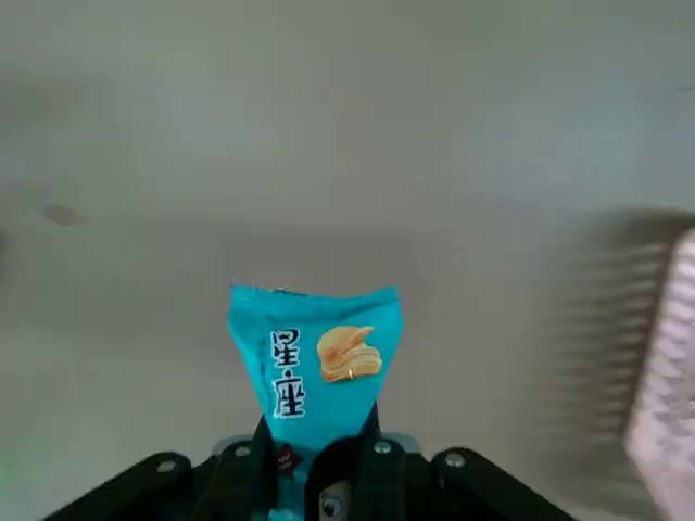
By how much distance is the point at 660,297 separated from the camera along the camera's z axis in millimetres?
370

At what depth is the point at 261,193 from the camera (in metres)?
0.442

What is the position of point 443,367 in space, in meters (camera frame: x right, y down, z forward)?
(0.096, 0.107, 0.426)

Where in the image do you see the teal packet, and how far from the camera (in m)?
(315, 364), 0.121 m

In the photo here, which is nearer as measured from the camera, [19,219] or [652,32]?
[652,32]

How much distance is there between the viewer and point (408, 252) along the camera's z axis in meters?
0.416

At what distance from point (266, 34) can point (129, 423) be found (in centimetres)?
48.9

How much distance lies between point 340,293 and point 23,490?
55.8 cm

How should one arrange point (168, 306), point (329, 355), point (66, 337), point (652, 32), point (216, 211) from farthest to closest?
point (66, 337), point (168, 306), point (216, 211), point (652, 32), point (329, 355)

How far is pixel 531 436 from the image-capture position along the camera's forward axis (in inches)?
16.35

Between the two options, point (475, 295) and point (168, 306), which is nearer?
point (475, 295)

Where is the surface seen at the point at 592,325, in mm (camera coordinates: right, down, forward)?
(225, 58, 386)

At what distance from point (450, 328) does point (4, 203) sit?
0.559m

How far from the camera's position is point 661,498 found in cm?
36.0

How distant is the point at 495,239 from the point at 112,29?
0.461m

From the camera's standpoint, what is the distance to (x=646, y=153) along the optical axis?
0.356 metres

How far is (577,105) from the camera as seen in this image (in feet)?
1.191

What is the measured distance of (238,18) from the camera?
1.376ft
